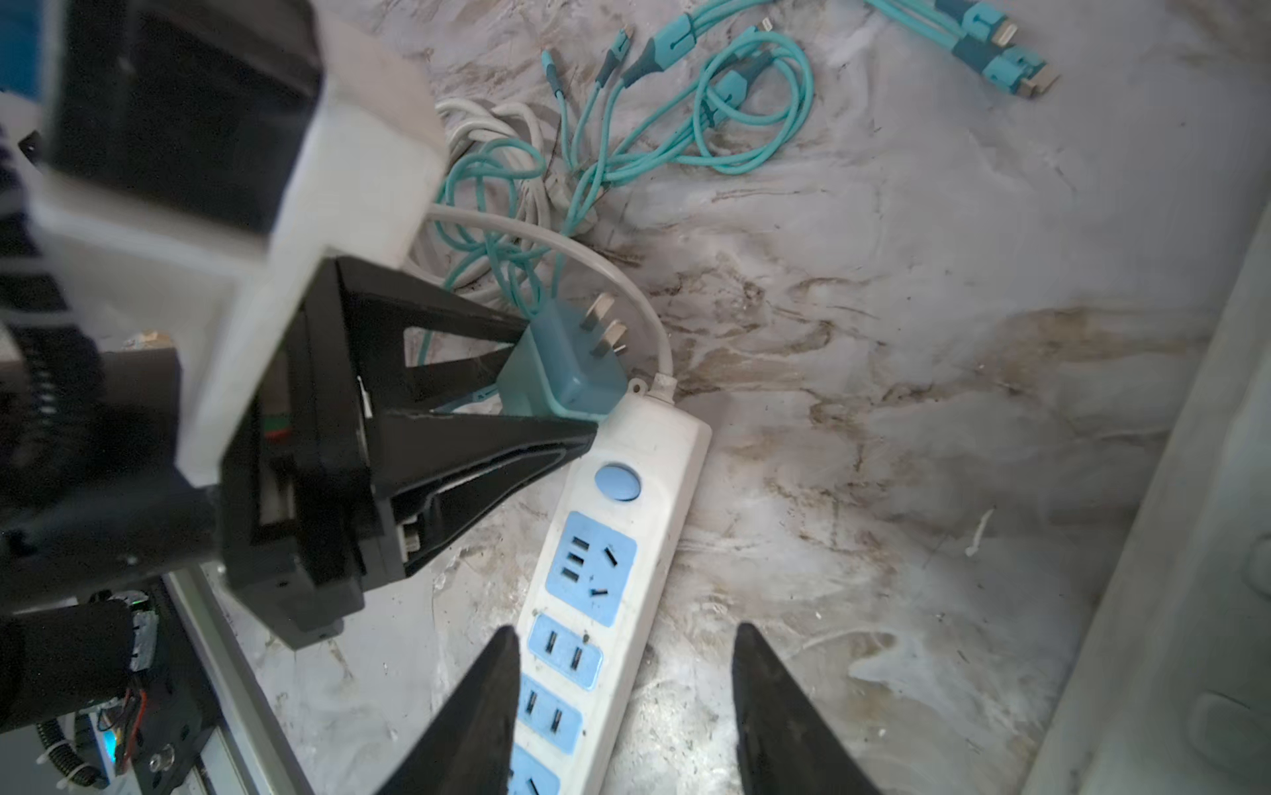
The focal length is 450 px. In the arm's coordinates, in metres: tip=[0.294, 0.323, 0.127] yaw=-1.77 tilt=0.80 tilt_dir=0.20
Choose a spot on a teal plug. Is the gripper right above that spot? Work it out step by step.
Teal plug: at (563, 376)
Going straight down, the gripper lands at: (720, 587)
Offset right in the image ≈ -0.039 m
Offset up in the image ≈ 0.070 m
Image right, in the arm's axes = (cos(yaw), sin(yaw)) = (cos(-1.77), sin(-1.77)) = (-0.198, -0.980)
Image up, in the arm's axes = (-sin(yaw), cos(yaw)) = (0.980, -0.198)
Move = offset right * image right + offset up * image up = -0.039 * (-0.198, -0.980) + 0.070 * (0.980, -0.198) = (0.076, 0.024) m
Goal = tip + move = (0.294, 0.323) + (0.076, 0.024) = (0.370, 0.347) m
Length of the move = sqrt(0.076^2 + 0.024^2) = 0.080 m
Lined up (within 0.02 m)? 0.080 >= 0.02, so no
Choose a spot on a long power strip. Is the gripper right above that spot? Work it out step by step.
Long power strip: at (615, 528)
Going straight down, the gripper lands at: (720, 587)
Offset right in the image ≈ -0.037 m
Offset up in the image ≈ 0.022 m
Image right, in the arm's axes = (cos(yaw), sin(yaw)) = (cos(-1.77), sin(-1.77)) = (-0.198, -0.980)
Image up, in the arm's axes = (-sin(yaw), cos(yaw)) = (0.980, -0.198)
Move = offset right * image right + offset up * image up = -0.037 * (-0.198, -0.980) + 0.022 * (0.980, -0.198) = (0.029, 0.032) m
Goal = tip + move = (0.294, 0.323) + (0.029, 0.032) = (0.323, 0.355) m
Length of the move = sqrt(0.029^2 + 0.032^2) = 0.043 m
Lined up (within 0.02 m)? 0.043 >= 0.02, so no
